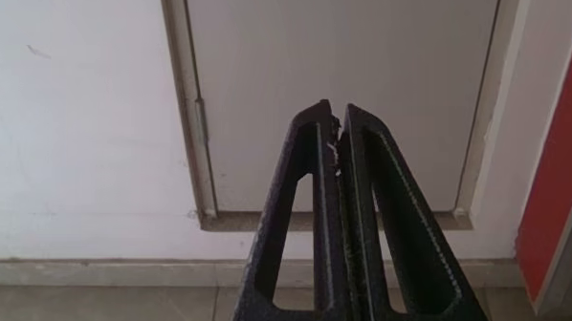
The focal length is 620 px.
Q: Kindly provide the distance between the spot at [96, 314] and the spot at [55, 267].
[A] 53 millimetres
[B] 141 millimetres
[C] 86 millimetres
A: [B]
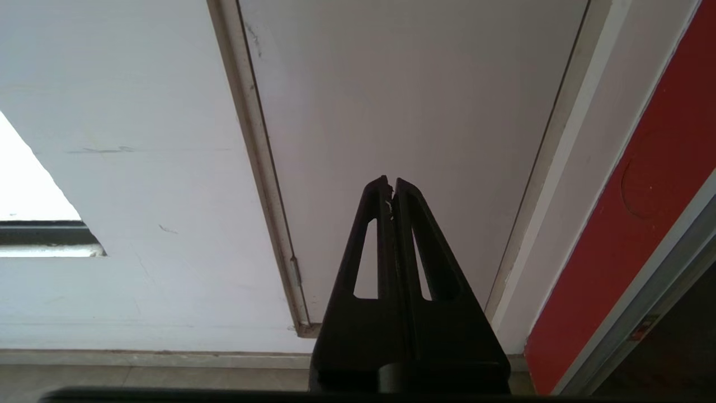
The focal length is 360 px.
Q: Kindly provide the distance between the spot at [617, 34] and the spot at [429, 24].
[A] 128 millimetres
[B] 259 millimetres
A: [B]
